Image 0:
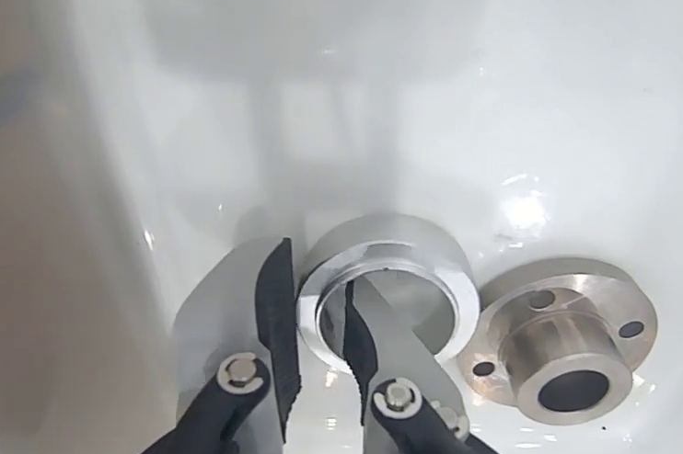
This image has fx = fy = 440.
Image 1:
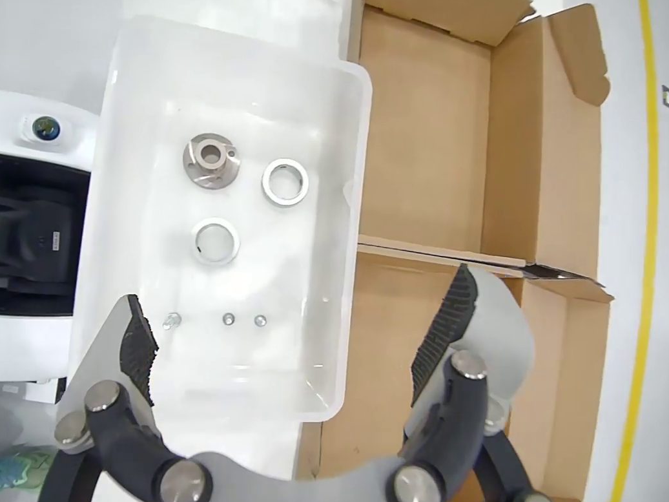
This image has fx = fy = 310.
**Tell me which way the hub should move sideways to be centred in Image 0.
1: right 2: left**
2

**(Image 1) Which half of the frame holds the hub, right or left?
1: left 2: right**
1

